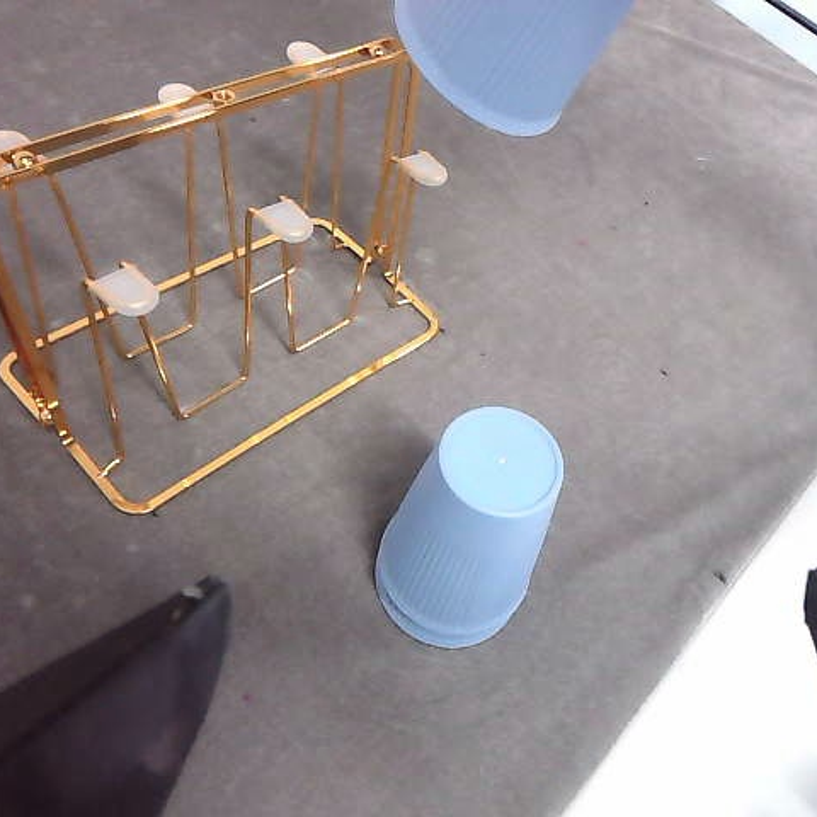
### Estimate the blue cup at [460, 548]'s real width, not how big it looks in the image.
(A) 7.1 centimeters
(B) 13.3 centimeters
(A) 7.1 centimeters

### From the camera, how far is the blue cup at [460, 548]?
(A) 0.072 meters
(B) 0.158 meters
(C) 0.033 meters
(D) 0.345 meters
(D) 0.345 meters

